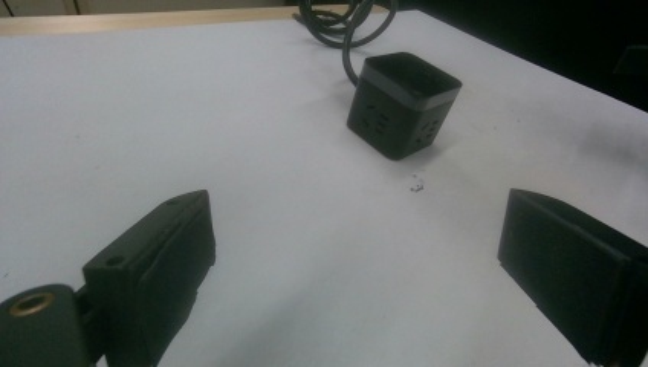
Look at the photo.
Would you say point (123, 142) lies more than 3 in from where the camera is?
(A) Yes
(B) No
A
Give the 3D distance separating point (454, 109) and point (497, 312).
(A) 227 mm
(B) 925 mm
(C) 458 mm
A
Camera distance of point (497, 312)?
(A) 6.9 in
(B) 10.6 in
A
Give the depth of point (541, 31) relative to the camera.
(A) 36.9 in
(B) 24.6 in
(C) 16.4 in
B
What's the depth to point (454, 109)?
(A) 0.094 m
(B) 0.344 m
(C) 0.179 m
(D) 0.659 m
B
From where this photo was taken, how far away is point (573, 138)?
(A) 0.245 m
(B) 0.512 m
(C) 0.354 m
C
